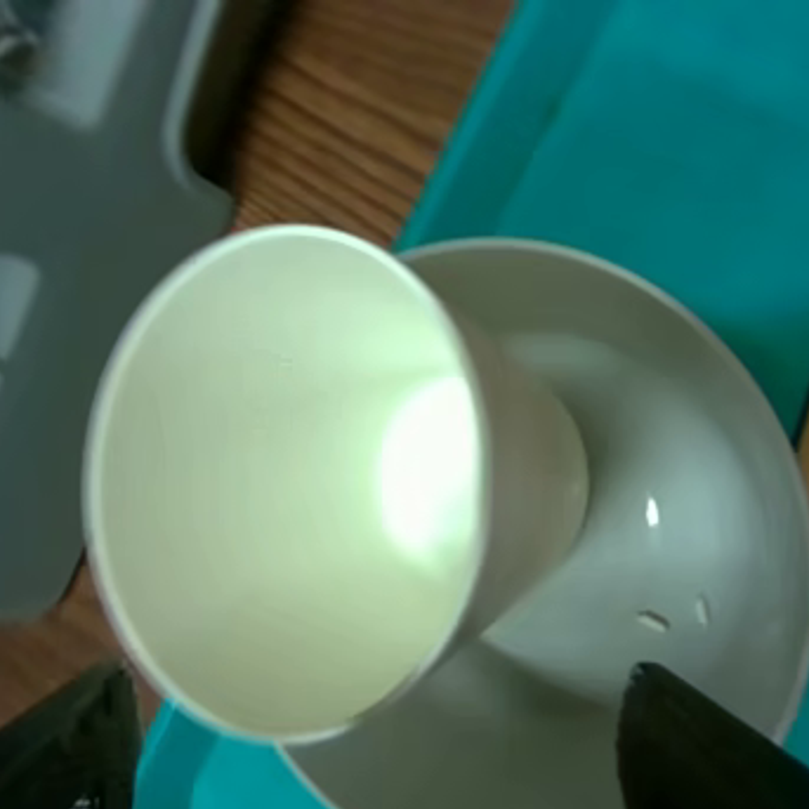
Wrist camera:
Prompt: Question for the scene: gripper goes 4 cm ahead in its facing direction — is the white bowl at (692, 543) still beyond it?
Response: Yes.

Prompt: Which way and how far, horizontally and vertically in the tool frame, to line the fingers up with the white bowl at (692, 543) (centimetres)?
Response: Right 6.9 cm, down 2.3 cm.

